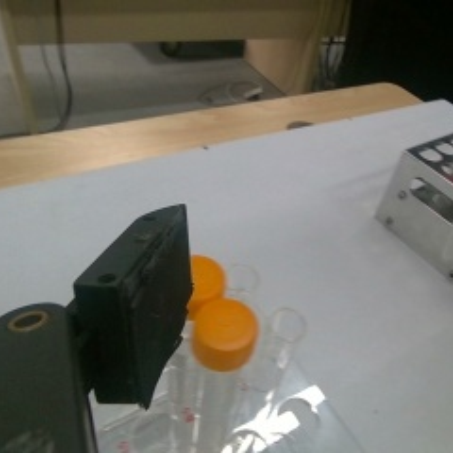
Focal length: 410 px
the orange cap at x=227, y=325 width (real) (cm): 2.0
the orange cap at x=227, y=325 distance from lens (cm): 12.7
